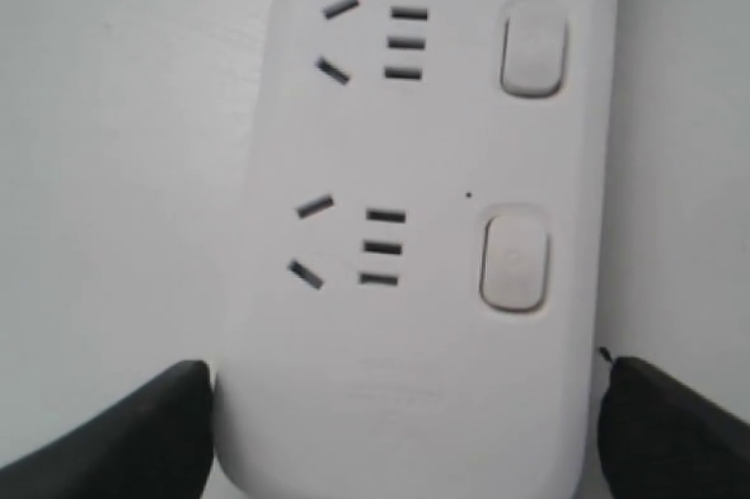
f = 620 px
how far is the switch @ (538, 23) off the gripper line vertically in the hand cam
up 7 cm
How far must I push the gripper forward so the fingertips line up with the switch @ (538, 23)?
3 cm
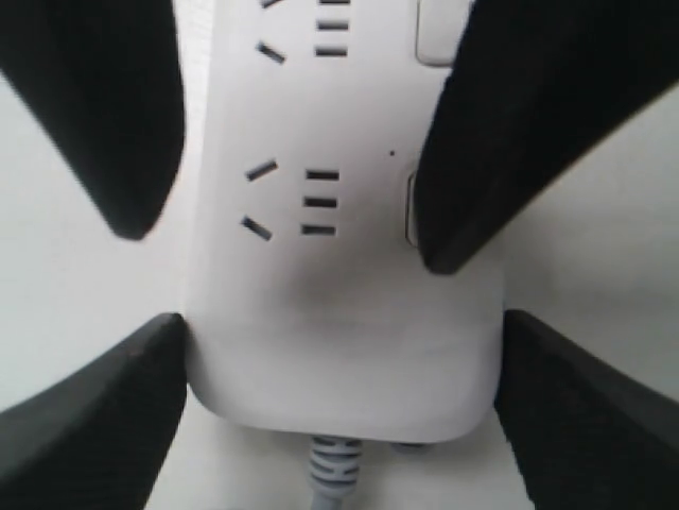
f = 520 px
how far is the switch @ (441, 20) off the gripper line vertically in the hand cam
up 7 cm
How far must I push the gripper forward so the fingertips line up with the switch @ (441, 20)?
3 cm
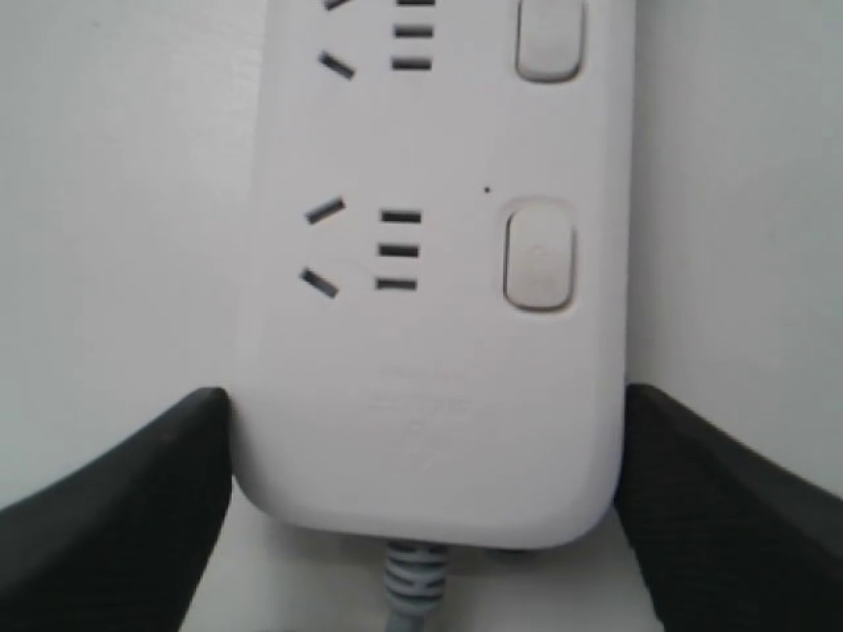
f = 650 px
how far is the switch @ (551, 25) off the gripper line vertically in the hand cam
up 7 cm
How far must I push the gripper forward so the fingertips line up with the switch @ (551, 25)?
3 cm
